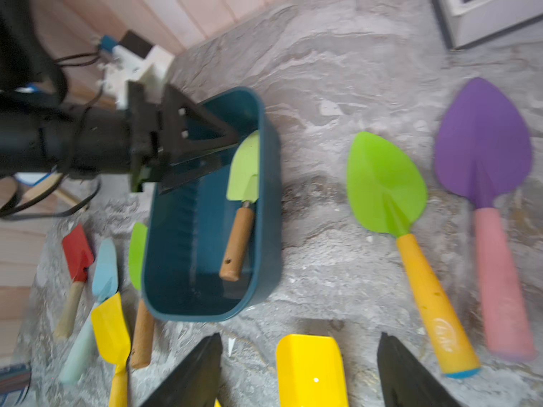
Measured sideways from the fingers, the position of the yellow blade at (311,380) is 9 millimetres to the right.
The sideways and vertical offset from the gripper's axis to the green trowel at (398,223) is 92 millimetres to the right and 24 millimetres down.
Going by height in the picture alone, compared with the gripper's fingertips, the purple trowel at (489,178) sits higher.
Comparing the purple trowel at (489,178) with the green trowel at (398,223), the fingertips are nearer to the green trowel.
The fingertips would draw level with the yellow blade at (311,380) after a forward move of 76 millimetres.
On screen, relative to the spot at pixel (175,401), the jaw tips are higher.
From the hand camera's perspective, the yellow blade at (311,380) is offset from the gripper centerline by 150 millimetres down.
